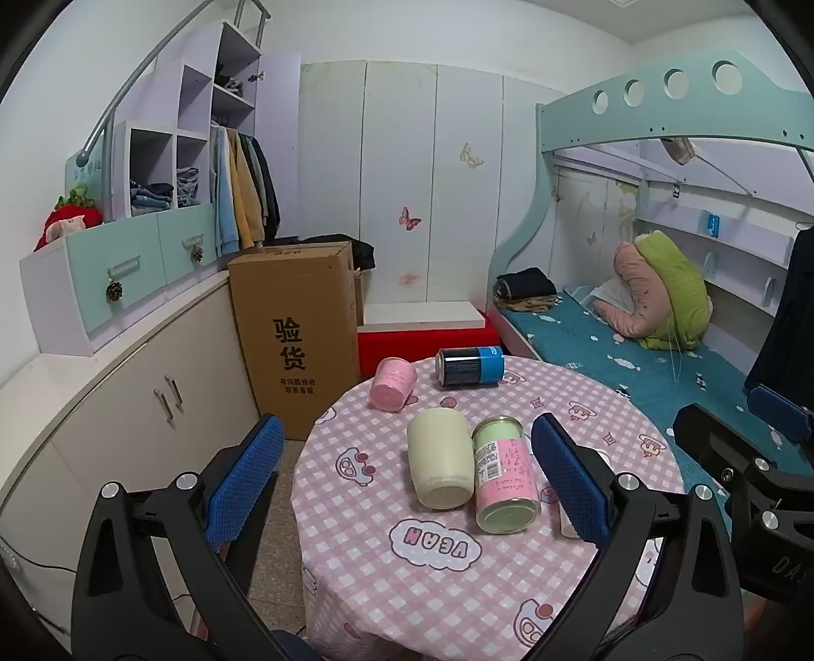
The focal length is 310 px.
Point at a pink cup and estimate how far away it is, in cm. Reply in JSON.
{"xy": [394, 380], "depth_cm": 47.0}
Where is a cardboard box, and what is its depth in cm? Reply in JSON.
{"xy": [292, 295], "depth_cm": 105.3}
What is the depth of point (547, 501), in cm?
30.7
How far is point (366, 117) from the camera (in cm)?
142.3
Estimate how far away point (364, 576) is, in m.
0.230
